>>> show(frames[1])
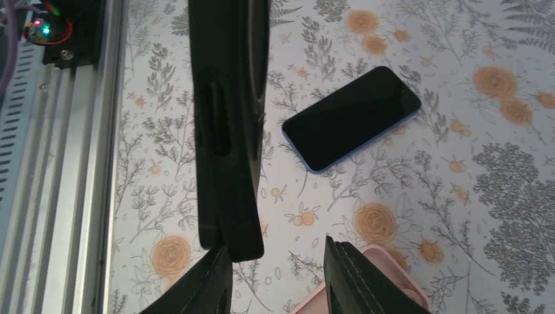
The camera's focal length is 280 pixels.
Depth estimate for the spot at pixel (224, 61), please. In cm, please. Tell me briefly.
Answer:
The spot at pixel (224, 61) sits about 6.9 centimeters away.
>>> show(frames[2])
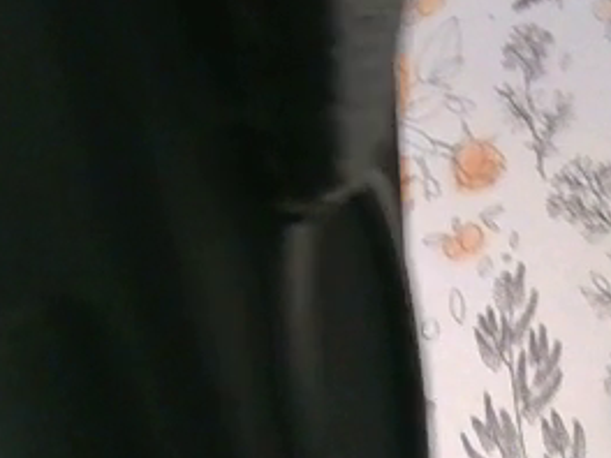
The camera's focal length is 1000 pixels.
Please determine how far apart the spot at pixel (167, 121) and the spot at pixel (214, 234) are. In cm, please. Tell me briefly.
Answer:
~0.7 centimeters
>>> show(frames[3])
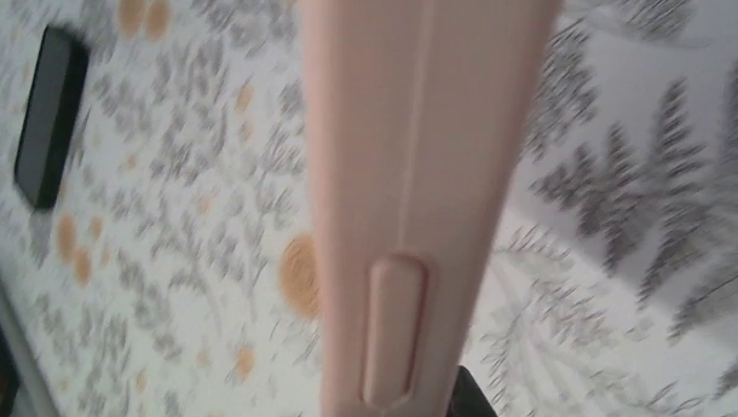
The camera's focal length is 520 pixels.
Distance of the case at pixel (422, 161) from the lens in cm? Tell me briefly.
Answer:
4.3 centimeters from the camera.
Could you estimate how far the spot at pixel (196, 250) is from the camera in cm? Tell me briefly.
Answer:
I'd estimate 31.4 centimeters.
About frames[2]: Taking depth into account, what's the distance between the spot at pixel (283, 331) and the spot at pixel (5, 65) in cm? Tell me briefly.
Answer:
roughly 2.4 centimeters
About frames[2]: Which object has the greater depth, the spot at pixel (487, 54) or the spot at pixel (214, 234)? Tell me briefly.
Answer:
The spot at pixel (487, 54) is the more distant one.
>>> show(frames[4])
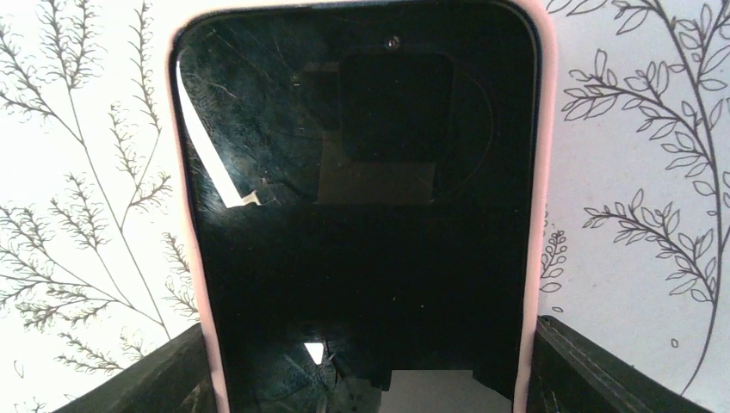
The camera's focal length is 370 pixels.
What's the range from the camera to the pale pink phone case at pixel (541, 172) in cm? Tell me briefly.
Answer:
About 7.8 centimeters from the camera.
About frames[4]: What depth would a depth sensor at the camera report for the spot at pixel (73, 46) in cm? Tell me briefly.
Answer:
7.8 centimeters, roughly.
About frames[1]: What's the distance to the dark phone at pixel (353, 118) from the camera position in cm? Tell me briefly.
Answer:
Looks like 30.9 centimeters.
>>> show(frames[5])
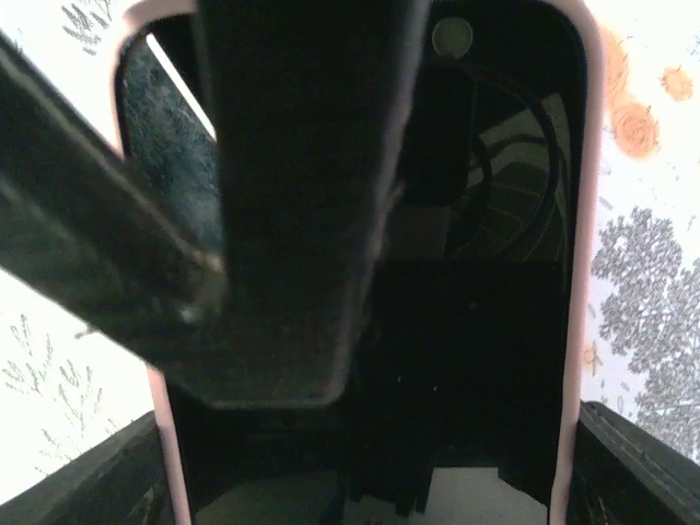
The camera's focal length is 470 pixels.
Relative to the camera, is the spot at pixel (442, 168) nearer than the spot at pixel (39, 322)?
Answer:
yes
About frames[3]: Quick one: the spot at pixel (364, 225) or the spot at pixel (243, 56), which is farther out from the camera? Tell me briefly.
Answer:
The farther one is the spot at pixel (243, 56).
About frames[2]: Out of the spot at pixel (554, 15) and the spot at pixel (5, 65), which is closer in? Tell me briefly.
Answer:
The spot at pixel (5, 65) is closer.
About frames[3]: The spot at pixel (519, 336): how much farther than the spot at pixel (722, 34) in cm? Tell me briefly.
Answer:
Approximately 3.7 centimeters.
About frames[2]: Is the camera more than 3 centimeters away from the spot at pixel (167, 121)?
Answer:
yes
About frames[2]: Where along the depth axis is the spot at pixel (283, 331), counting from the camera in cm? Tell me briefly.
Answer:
Its depth is about 6.2 centimeters.
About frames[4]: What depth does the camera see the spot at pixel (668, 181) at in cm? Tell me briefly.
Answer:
That's 8.6 centimeters.
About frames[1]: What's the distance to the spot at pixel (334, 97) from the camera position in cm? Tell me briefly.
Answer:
The camera is 32.0 centimeters from the spot at pixel (334, 97).
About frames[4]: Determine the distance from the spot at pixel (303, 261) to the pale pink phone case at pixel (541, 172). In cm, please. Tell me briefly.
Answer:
Approximately 5.4 centimeters.
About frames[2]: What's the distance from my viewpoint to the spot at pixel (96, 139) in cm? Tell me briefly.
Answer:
The camera is 4.7 centimeters from the spot at pixel (96, 139).
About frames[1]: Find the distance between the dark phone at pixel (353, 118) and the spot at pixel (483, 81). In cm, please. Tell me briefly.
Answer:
About 16.2 centimeters apart.
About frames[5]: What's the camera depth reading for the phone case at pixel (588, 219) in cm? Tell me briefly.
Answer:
About 7.0 centimeters.
